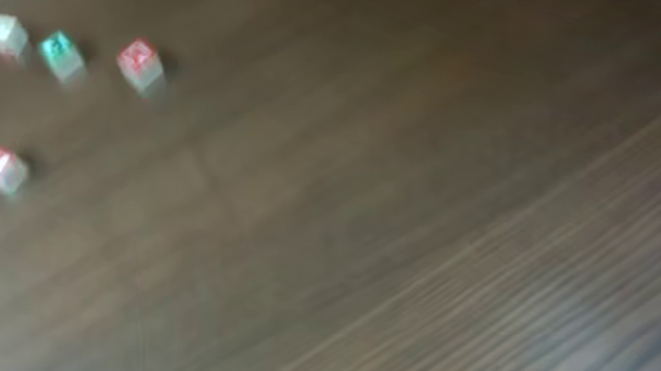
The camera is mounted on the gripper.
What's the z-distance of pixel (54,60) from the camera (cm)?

About 54.3 cm.

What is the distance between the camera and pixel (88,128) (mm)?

About 536 mm.

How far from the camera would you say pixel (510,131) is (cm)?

About 53.4 cm.

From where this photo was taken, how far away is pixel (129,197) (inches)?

About 19.8 in.

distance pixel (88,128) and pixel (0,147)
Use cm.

About 9.2 cm.

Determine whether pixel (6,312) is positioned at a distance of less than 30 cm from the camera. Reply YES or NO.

NO.

